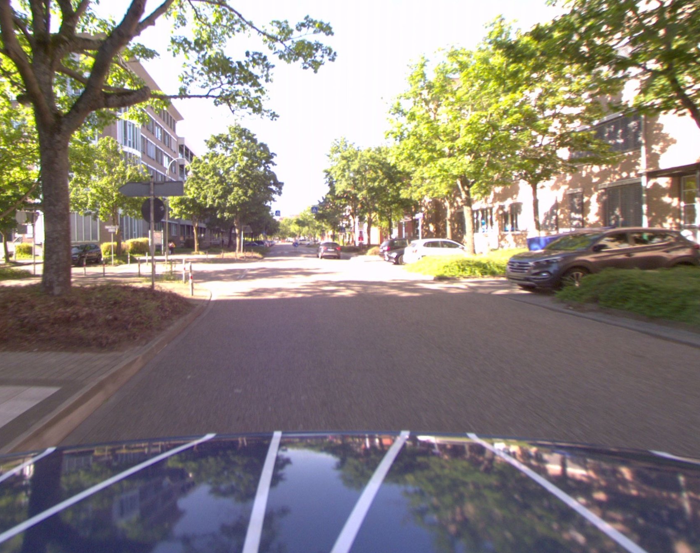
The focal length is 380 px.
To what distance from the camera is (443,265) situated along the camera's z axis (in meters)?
16.0

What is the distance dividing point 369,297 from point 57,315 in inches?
308

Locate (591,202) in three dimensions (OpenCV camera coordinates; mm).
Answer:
(13681, -4496, 25101)

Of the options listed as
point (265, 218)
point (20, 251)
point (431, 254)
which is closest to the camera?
point (431, 254)

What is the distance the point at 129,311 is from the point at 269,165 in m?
30.3

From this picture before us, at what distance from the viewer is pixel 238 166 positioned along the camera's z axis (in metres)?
31.2

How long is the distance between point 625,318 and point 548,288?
7.74 ft

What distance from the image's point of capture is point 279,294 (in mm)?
11348

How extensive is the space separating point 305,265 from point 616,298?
18.2 meters

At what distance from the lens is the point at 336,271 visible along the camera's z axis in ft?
66.2

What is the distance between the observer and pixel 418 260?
778 inches

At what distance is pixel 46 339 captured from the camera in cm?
464

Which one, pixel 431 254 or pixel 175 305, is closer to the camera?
pixel 175 305

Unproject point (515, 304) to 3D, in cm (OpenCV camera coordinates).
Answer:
(396, 65, 1057)

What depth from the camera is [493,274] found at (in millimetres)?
15612

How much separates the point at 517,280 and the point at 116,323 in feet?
32.4

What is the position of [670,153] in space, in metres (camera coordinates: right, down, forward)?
(14.52, -5.90, 20.47)

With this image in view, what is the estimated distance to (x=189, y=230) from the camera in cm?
6869

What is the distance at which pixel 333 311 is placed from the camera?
8985mm

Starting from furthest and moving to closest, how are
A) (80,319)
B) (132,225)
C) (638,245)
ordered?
1. (132,225)
2. (638,245)
3. (80,319)

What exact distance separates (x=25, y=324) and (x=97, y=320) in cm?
100

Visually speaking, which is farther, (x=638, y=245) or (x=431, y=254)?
(x=431, y=254)

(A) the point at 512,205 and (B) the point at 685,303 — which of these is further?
(A) the point at 512,205
